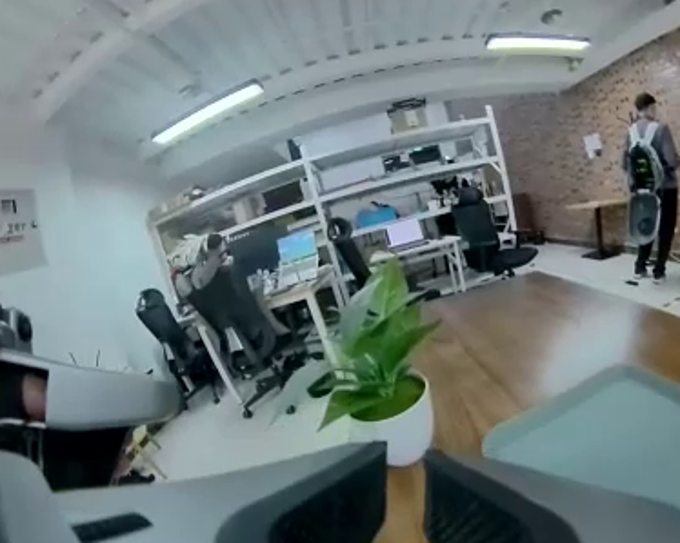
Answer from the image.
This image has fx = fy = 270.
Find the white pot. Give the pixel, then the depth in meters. (x=406, y=422), 0.25 meters
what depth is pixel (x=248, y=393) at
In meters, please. Around 2.41 meters.
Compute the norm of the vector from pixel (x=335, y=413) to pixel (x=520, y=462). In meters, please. Around 0.20 meters.
